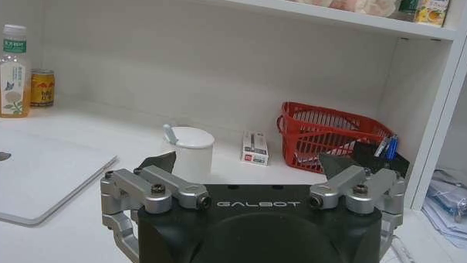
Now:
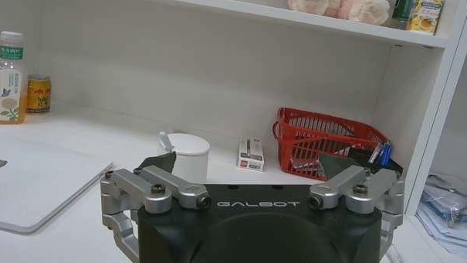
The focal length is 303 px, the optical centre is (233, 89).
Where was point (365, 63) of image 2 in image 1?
[371, 57]
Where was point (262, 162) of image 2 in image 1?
[266, 155]
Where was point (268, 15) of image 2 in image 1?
[273, 7]
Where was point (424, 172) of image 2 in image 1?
[431, 166]
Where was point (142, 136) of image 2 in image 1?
[146, 130]
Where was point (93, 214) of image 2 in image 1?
[94, 210]
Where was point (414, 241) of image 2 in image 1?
[421, 236]
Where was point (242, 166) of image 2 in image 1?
[247, 160]
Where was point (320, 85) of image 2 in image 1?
[325, 79]
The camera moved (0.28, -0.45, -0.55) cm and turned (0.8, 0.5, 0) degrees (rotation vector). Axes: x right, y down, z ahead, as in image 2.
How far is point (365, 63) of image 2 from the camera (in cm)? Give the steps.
Same point in image 1: (371, 57)
Lens distortion: small
Without the rotation = (371, 57) rotated by (-0.8, -0.5, 0) degrees = (368, 61)
Shift in x = 368 - 365 = 3 px, too small to triangulate
Depth: about 78.4 cm
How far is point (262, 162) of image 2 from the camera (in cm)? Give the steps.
Same point in image 1: (266, 155)
Lens distortion: small
Without the rotation = (266, 155) rotated by (-0.8, -0.5, 0) degrees = (263, 159)
Shift in y = 159 - 162 = -3 px, too small to triangulate
Depth: about 67.2 cm
